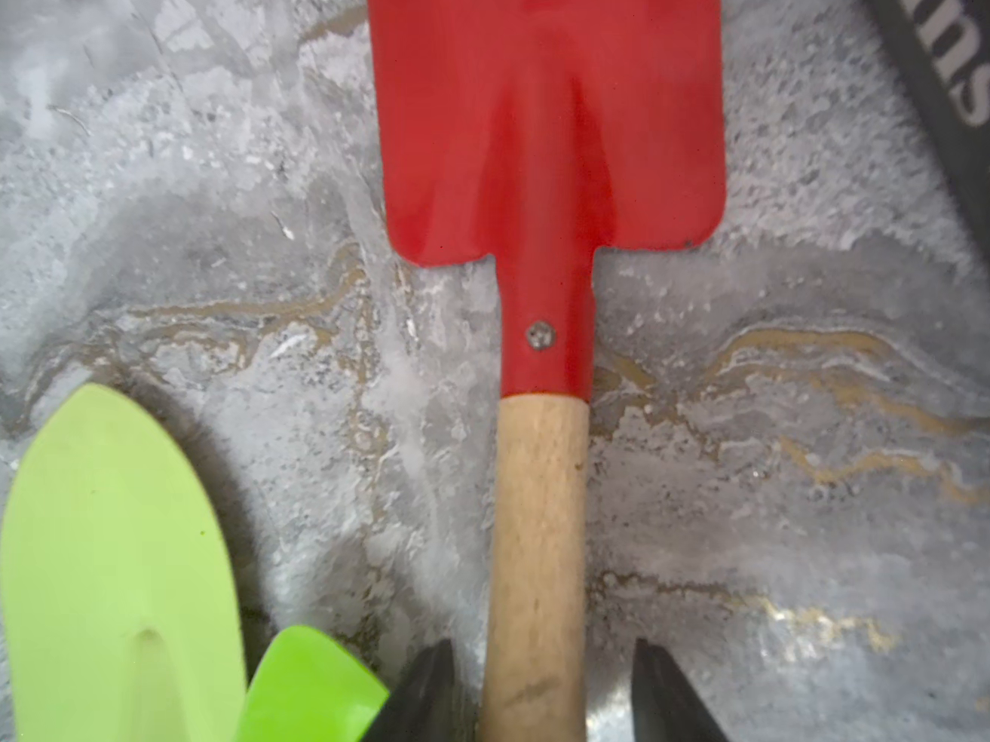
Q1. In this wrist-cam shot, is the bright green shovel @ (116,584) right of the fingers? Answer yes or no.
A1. no

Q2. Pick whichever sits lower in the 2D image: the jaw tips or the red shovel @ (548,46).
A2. the jaw tips

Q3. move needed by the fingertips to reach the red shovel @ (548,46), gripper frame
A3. left by 0.1 cm, up by 9.9 cm, forward by 5.7 cm

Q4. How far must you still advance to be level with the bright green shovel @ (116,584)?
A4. approx. 3.3 cm

